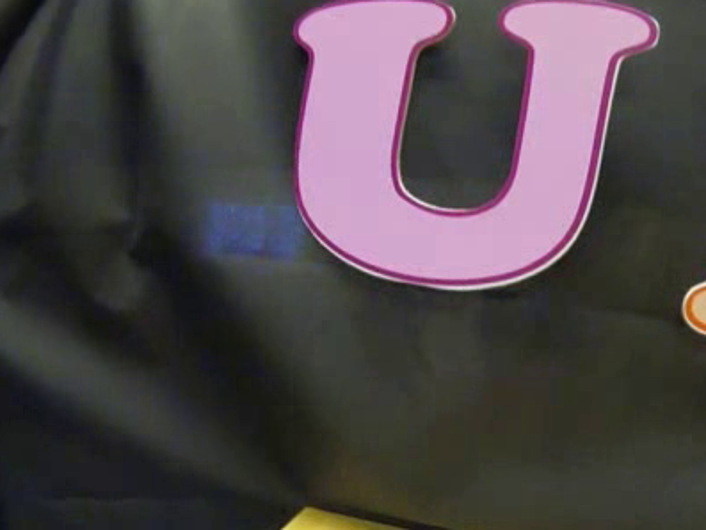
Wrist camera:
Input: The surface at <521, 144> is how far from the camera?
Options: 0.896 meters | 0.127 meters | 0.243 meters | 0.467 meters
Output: 0.467 meters
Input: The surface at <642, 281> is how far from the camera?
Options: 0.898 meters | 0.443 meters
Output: 0.443 meters
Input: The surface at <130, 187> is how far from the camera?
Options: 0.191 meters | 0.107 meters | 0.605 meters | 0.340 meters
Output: 0.605 meters
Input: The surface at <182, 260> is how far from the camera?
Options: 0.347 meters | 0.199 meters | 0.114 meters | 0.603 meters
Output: 0.603 meters
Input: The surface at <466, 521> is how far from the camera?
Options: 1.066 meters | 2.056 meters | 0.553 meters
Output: 0.553 meters
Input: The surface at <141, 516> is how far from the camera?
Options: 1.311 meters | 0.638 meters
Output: 0.638 meters
